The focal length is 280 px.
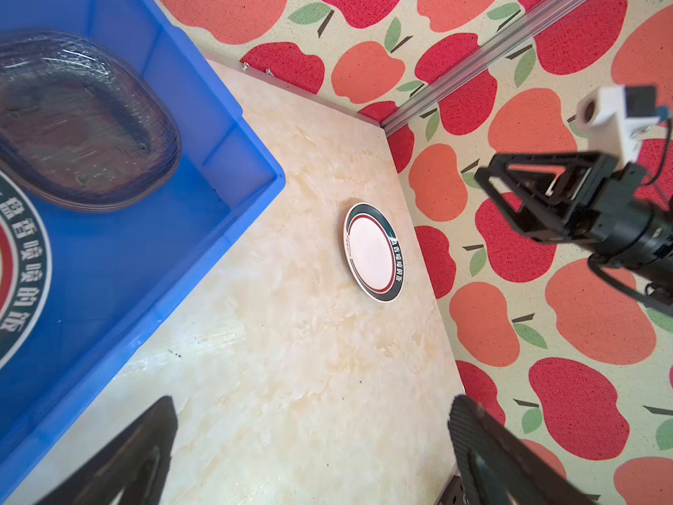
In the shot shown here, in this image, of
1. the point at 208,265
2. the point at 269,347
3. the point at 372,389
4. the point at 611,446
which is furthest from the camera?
the point at 611,446

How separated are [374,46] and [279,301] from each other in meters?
0.48

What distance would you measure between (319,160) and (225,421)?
1.322 feet

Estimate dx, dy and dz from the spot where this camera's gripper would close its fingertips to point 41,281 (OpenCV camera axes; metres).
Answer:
(-0.199, -0.030, 0.088)

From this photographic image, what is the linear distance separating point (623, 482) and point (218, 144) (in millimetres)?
889

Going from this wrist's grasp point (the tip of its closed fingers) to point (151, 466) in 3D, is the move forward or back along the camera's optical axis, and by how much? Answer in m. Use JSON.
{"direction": "back", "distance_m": 0.017}

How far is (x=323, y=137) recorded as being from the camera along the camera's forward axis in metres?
0.54

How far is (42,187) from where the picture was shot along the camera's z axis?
19.8cm

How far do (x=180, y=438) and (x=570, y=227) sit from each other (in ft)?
1.31

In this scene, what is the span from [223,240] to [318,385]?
0.24 meters

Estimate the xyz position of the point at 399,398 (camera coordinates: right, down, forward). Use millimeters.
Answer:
(107, 235, 502)

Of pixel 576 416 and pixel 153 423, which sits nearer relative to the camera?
pixel 153 423

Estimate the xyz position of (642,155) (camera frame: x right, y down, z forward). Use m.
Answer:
(0.525, -0.156, 0.528)

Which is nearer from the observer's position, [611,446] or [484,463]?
[484,463]

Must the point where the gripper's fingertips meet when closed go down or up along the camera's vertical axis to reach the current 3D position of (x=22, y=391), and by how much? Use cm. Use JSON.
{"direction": "down", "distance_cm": 4.4}

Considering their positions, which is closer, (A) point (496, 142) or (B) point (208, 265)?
(B) point (208, 265)

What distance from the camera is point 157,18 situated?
0.23 metres

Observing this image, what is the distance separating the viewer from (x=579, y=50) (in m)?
0.56

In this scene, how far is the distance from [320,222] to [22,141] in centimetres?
34.8

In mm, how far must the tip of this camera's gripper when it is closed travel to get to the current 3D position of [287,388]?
277

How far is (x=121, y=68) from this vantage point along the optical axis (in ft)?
0.86

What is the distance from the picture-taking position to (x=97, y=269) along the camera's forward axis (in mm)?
232

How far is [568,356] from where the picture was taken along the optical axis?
24.21 inches

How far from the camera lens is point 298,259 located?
41.2 centimetres

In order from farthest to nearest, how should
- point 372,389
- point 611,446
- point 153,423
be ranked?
point 611,446, point 372,389, point 153,423

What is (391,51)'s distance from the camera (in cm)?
56.9

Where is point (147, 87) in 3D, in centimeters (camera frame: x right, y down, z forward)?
(-19.7, -16.0, 27.4)
